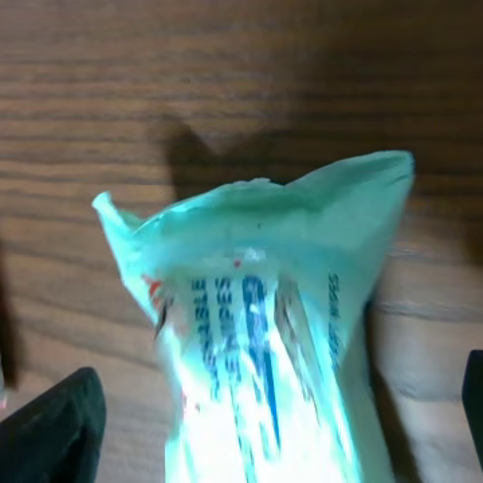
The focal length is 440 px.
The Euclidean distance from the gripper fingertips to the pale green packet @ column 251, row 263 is 3.0 cm.
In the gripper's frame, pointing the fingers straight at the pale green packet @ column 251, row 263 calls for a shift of 0.4 cm to the left and 2.9 cm up.
